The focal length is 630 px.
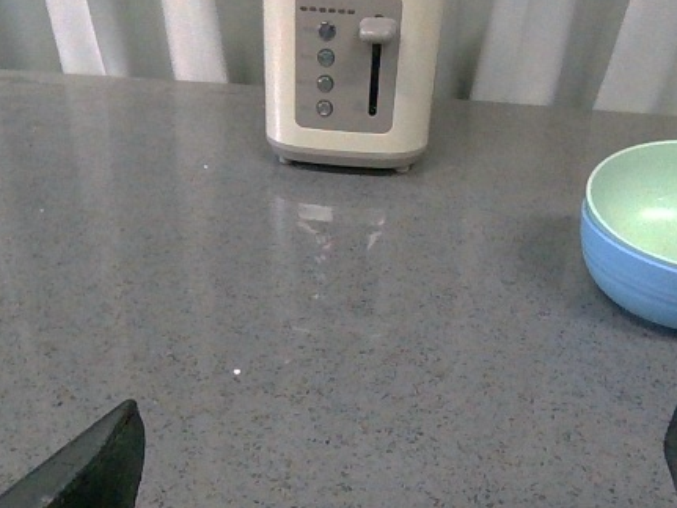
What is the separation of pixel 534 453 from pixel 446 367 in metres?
0.07

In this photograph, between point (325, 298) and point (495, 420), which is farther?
point (325, 298)

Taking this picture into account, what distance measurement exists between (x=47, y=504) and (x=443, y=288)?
14.15 inches

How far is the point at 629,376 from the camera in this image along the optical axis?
342mm

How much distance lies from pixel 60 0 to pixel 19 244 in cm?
48.3

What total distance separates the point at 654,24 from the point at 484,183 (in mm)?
355

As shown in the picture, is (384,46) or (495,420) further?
(384,46)

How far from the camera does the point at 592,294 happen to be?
413 mm

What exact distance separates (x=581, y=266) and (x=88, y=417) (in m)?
0.34

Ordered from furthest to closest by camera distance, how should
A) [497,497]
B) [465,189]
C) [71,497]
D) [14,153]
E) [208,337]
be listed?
[14,153] → [465,189] → [208,337] → [497,497] → [71,497]

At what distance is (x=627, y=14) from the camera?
0.74m

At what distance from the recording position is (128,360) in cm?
34.0

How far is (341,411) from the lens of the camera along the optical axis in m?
0.31

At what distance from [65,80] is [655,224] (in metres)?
0.72

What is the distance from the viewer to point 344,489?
0.883 ft

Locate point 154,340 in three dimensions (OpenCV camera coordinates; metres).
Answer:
(-0.105, 0.050, 0.357)

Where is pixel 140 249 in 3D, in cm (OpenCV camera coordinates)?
(-14.1, -0.3, 44.8)

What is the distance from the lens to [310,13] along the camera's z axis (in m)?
0.51

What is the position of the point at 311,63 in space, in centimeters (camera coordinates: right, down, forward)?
(-2.2, -15.5, 52.3)

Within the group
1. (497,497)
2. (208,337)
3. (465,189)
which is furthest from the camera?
(465,189)

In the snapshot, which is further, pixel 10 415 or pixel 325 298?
pixel 325 298

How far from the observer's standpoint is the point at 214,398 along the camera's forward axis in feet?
1.04

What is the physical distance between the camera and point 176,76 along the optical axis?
32.69 inches
